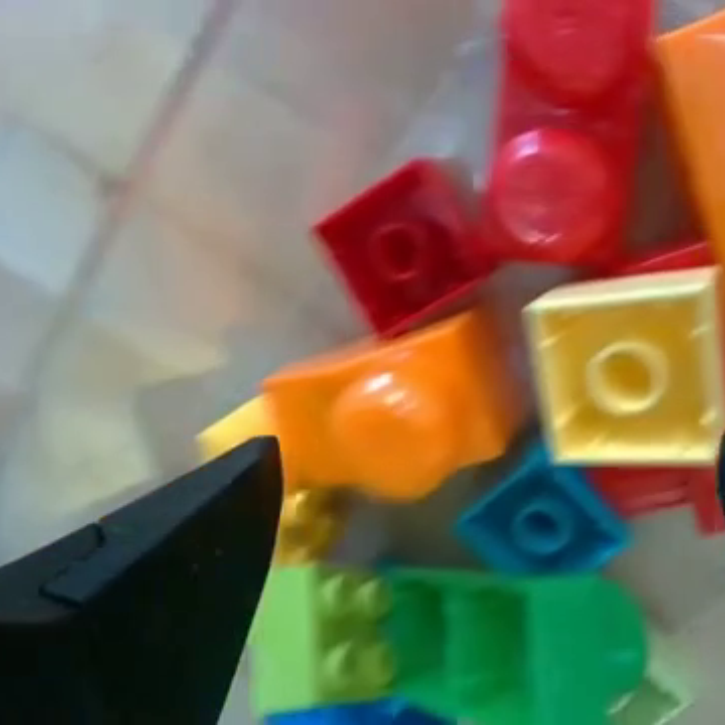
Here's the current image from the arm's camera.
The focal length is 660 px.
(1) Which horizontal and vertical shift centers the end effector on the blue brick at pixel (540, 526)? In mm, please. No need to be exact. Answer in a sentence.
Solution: Relative to where the gripper currently aims, the blue brick at pixel (540, 526) lies 11 millimetres to the right and 42 millimetres down.
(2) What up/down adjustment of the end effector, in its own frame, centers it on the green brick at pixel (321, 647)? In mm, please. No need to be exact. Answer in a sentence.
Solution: Measured in the wrist cam image, the green brick at pixel (321, 647)'s vertical distance from the end effector's aim line is 60 millimetres down.
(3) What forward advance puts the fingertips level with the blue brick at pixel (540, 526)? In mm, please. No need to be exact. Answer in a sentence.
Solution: The remaining forward travel before the fingers are even with the blue brick at pixel (540, 526) is 45 millimetres.
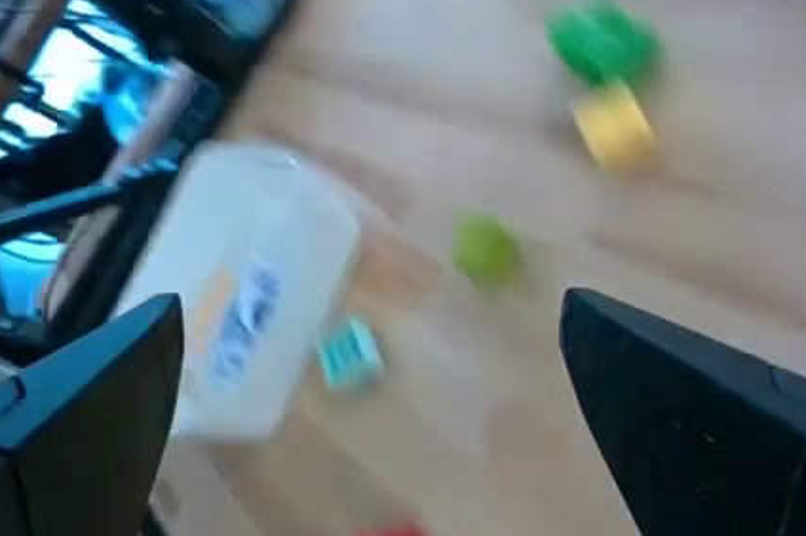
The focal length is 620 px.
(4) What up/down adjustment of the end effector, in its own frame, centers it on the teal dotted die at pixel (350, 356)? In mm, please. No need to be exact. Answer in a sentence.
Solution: Measured in the wrist cam image, the teal dotted die at pixel (350, 356)'s vertical distance from the end effector's aim line is 162 millimetres down.
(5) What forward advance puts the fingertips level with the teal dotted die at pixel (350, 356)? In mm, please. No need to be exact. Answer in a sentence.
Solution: The remaining forward travel before the fingers are even with the teal dotted die at pixel (350, 356) is 242 millimetres.
